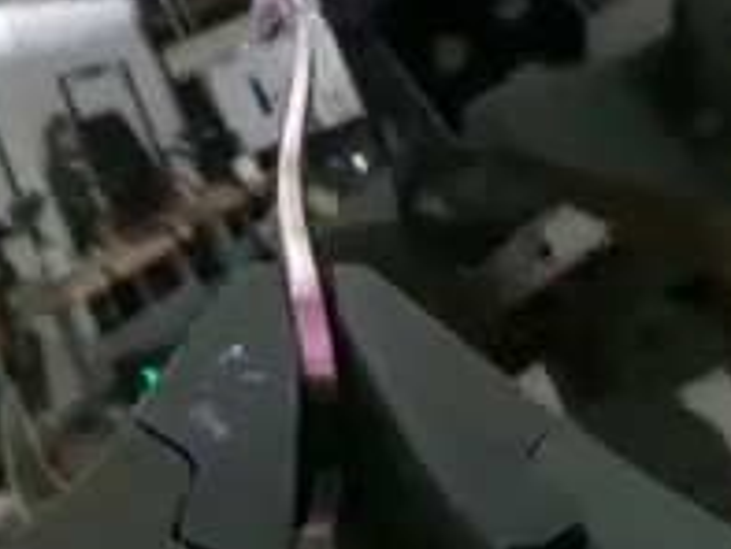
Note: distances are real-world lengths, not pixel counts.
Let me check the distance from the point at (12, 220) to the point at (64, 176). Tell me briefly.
I'd say 33.7 cm.
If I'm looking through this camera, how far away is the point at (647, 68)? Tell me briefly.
I'd say 22.0 cm.
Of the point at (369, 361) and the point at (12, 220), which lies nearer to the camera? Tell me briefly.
It's the point at (369, 361).
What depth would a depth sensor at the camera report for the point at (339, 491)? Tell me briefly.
The depth is 9.4 cm.
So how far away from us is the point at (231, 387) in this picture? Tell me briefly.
Looks like 8.1 cm.
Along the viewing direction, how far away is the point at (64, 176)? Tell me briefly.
Depth: 559.1 cm.
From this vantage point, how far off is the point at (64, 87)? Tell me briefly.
Looks like 566.1 cm.
